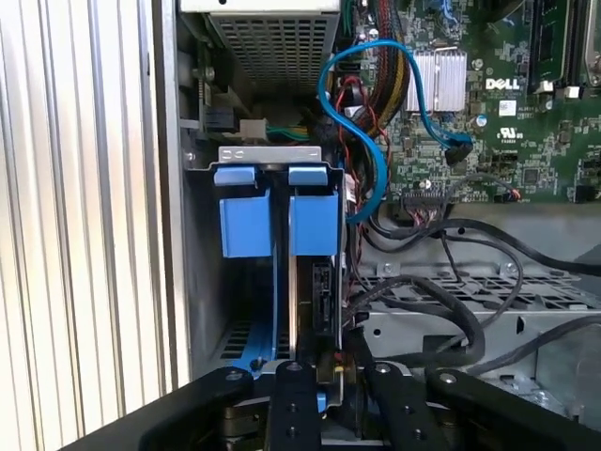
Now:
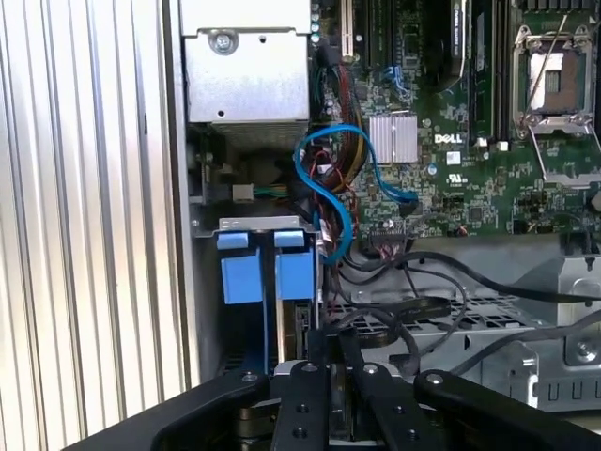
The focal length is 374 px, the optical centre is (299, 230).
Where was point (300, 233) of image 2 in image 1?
[323, 169]
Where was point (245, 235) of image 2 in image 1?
[251, 169]
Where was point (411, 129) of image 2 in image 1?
[459, 70]
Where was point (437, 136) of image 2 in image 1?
[489, 81]
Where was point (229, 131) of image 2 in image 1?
[236, 40]
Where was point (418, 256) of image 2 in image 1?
[458, 225]
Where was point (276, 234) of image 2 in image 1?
[291, 169]
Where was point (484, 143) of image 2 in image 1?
[549, 87]
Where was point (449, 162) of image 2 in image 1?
[502, 112]
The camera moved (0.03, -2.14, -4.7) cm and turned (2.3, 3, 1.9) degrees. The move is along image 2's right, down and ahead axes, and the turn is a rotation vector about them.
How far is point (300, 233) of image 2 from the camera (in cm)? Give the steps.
Same point in image 1: (323, 169)
Lens distortion: small
With the camera's turn undone = (323, 169) rotated by (-2.3, -3, -1.9) degrees = (302, 184)
Parallax in y = 184 - 233 = -49 px
Pixels from centre = 184 - 230 = -46 px
Depth = (focal length * move down - pixels from centre * move ahead) / parallax = (374 * (-2.14) - (-46) * (-4.7)) / (-49) = (-800.36 - 216.2) / (-49) = -1016.56 / (-49) = 20.7 cm
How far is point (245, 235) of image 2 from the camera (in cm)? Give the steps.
Same point in image 1: (251, 169)
Lens distortion: small
With the camera's turn undone = (251, 169) rotated by (-2.3, -3, -1.9) degrees = (230, 186)
Parallax in y = 186 - 235 = -49 px
Pixels from centre = 186 - 230 = -44 px
Depth = (focal length * move down - pixels from centre * move ahead) / parallax = (374 * (-2.14) - (-44) * (-4.7)) / (-49) = (-800.36 - 206.8) / (-49) = -1007.16 / (-49) = 20.6 cm
